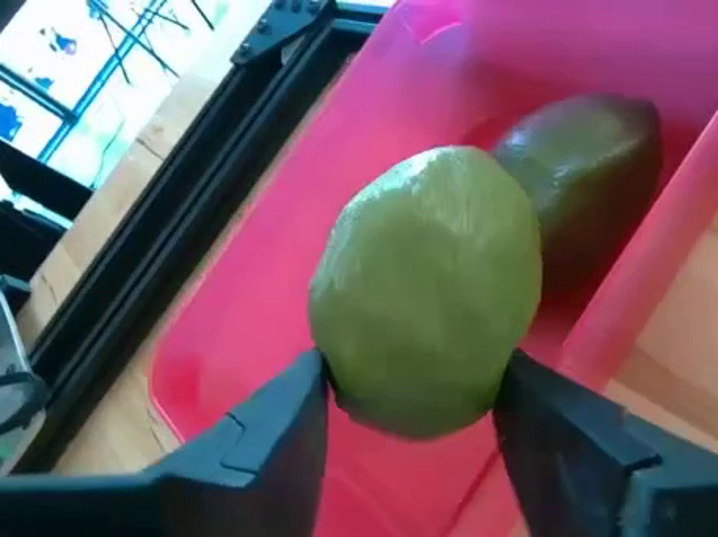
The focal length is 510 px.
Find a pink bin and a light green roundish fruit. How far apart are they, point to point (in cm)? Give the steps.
Pink bin: pixel (464, 62), depth ≈ 21.2 cm
Light green roundish fruit: pixel (426, 284), depth ≈ 9.0 cm
Difference in the image plane ≈ 9.7 cm
Depth difference = 21.2 − 9.0 = 12.2 cm
Distance = √(difference in the image plane² + depth difference²) = √(9.7² + 12.2²) = 15.6 cm
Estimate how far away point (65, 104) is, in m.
2.987
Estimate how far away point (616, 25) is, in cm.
15.9
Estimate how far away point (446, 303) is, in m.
0.089
